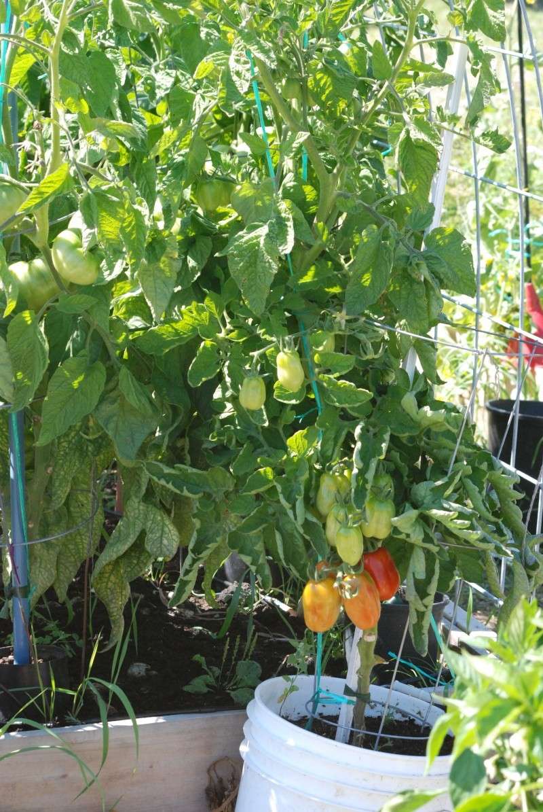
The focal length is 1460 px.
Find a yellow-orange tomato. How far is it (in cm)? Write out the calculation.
Position in the image: (361, 600)
Endpoints: (355, 575), (368, 628)
Size in the image = sqrt((368 - 355)**2 + (628 - 575)**2) = 55 px
Physical size ~ 7.2 cm
Distance from the camera = focal length * physical size / size in the image = 1460 * 7.2 / 55 = 191.1 cm
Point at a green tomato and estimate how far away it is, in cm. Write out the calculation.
Position in the image: (74, 259)
Endpoints: (58, 234), (91, 284)
Size in the image = sqrt((91 - 58)**2 + (284 - 234)**2) = 60 px
Physical size ~ 7.6 cm
Distance from the camera = focal length * physical size / size in the image = 1460 * 7.6 / 60 = 184.9 cm
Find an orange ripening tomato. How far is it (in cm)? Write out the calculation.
Position in the image: (382, 573)
Endpoints: (375, 550), (391, 596)
Size in the image = sqrt((391 - 375)**2 + (596 - 550)**2) = 49 px
Physical size ~ 6.5 cm
Distance from the camera = focal length * physical size / size in the image = 1460 * 6.5 / 49 = 193.7 cm
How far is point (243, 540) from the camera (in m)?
2.038
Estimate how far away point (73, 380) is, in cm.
198.8
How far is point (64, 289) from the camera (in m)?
1.975
